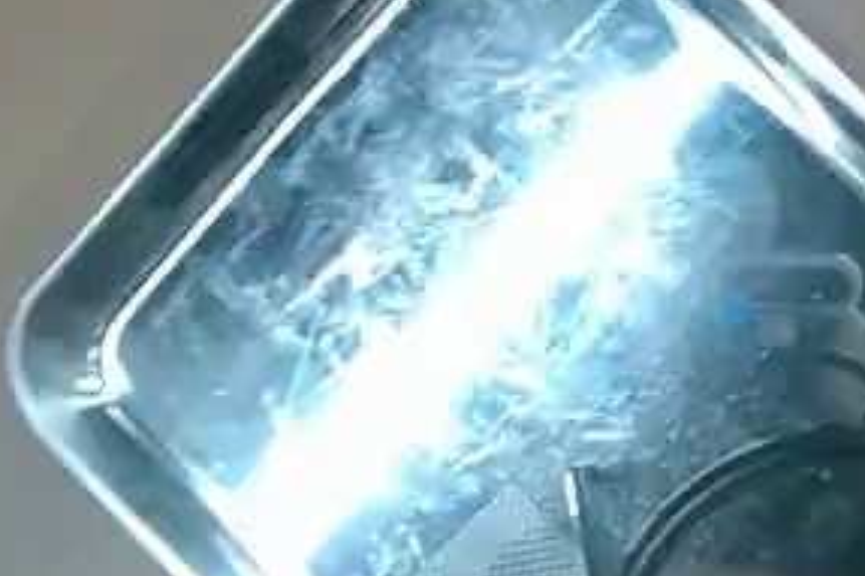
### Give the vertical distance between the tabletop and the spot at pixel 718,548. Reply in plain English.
Measured up from the tabletop, the spot at pixel 718,548 is at 0.0 centimeters.

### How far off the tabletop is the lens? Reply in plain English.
The camera is 29.8 centimeters above the tabletop.

